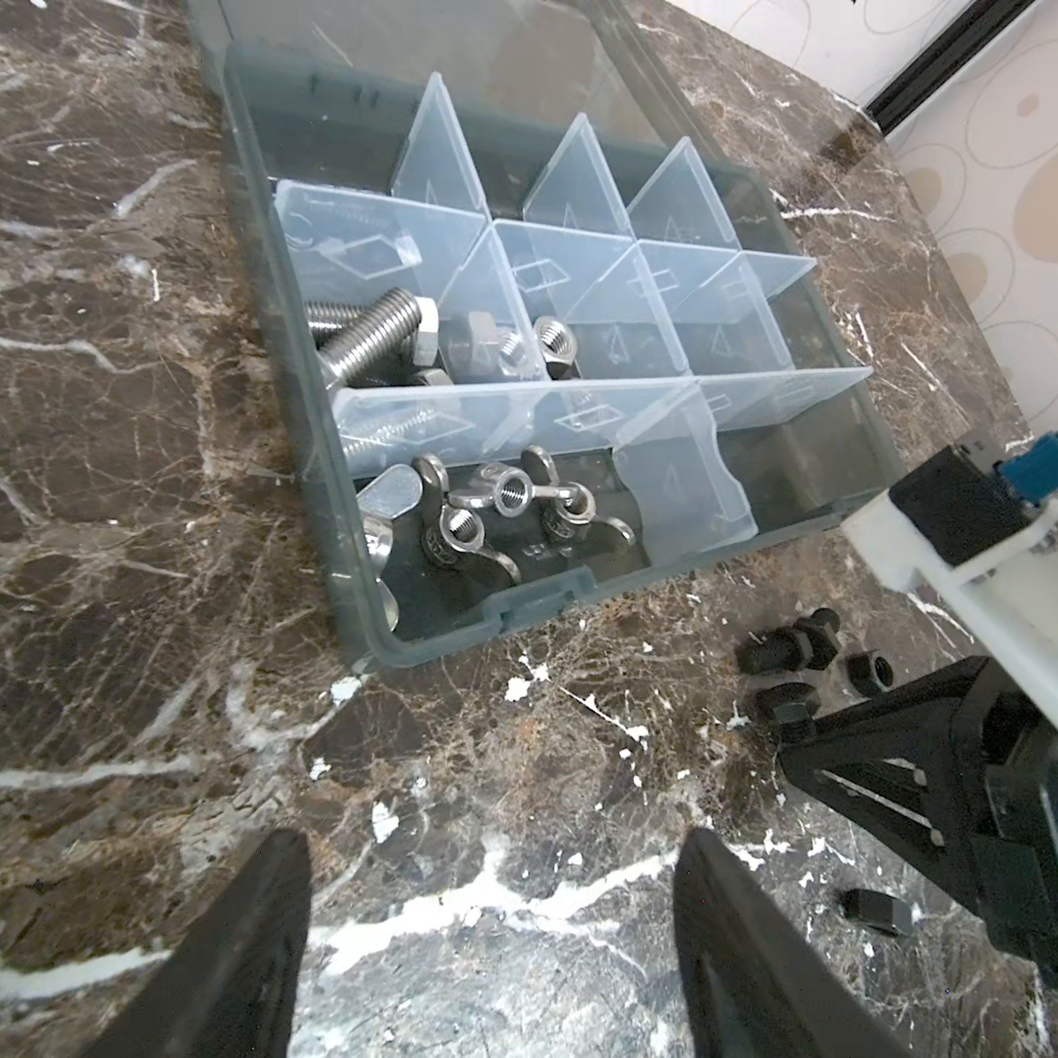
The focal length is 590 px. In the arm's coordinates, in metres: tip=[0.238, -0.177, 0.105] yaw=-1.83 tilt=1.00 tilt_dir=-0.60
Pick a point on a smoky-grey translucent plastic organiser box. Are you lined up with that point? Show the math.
Smoky-grey translucent plastic organiser box: pixel (711, 310)
Spot straight below the gripper: (334, 845)
Gap right in the picture ≈ 0.159 m
Gap up in the picture ≈ 0.228 m
Picture right, in the arm's axes = (cos(yaw), sin(yaw)) = (cos(-1.83), sin(-1.83)) = (-0.256, -0.967)
Picture up, in the arm's axes = (-sin(yaw), cos(yaw)) = (0.967, -0.256)
Move = gap right * picture right + gap up * picture up = 0.159 * (-0.256, -0.967) + 0.228 * (0.967, -0.256) = (0.180, -0.212) m
New position = tip + move = (0.238, -0.177) + (0.180, -0.212) = (0.418, -0.389) m
Length of the move = sqrt(0.180^2 + (-0.212)^2) = 0.278 m
Lined up (within 0.02 m)? 0.278 >= 0.02, so no
